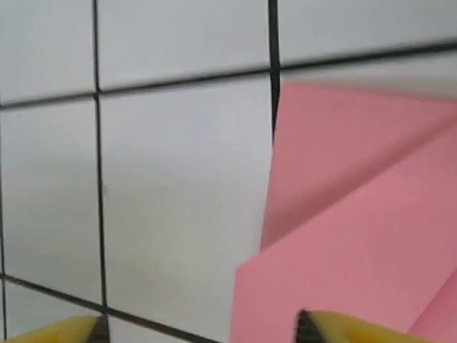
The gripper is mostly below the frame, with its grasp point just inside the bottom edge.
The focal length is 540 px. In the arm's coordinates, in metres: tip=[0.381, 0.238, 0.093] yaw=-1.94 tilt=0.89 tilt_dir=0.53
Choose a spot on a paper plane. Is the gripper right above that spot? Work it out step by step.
Paper plane: at (439, 246)
Where the gripper would land: (407, 269)
Gap right in the image: about 0.009 m
Gap up in the image: about 0.007 m
Image right, in the arm's axes = (cos(yaw), sin(yaw)) = (cos(-1.94), sin(-1.94)) = (-0.361, -0.933)
Image up, in the arm's axes = (-sin(yaw), cos(yaw)) = (0.933, -0.361)
Move = gap right * image right + gap up * image up = 0.009 * (-0.361, -0.933) + 0.007 * (0.933, -0.361) = (0.003, -0.011) m
New position = tip + move = (0.381, 0.238) + (0.003, -0.011) = (0.384, 0.227) m
Distance to move = sqrt(0.003^2 + (-0.011)^2) = 0.011 m
Lined up (within 0.02 m)? 0.011 < 0.02, so yes
